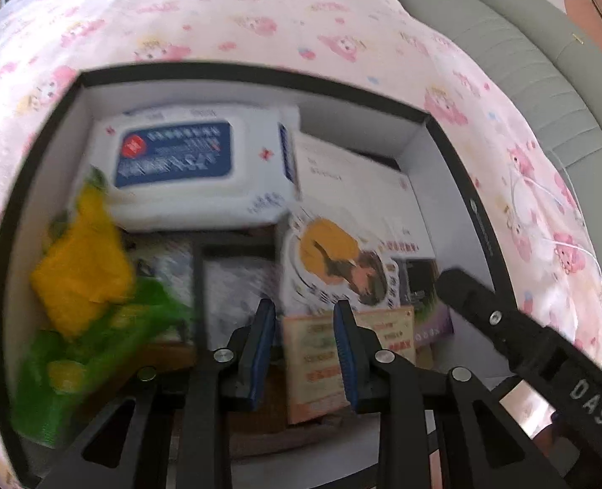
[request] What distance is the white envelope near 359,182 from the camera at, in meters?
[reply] I'd say 0.187 m.
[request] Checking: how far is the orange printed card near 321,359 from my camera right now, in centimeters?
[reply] 12.0 cm, roughly.
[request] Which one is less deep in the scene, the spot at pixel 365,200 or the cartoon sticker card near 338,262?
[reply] The cartoon sticker card near 338,262, it seems.
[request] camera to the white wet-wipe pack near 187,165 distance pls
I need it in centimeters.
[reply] The depth is 13.4 cm.
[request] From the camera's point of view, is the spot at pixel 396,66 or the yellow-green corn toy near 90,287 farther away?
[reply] Probably the spot at pixel 396,66.
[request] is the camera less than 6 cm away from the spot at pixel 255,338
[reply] no
